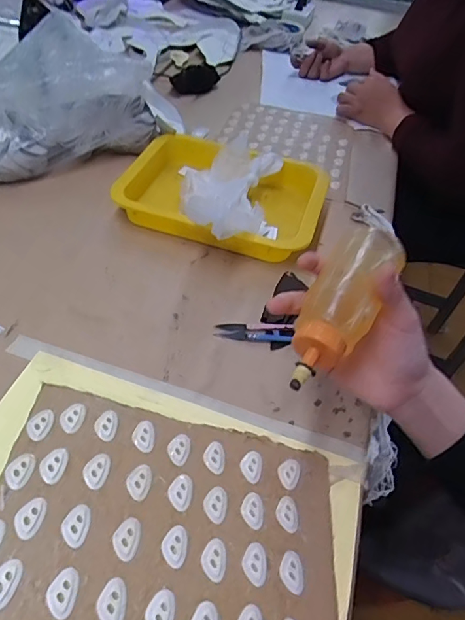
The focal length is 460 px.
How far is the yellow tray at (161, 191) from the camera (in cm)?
59.5
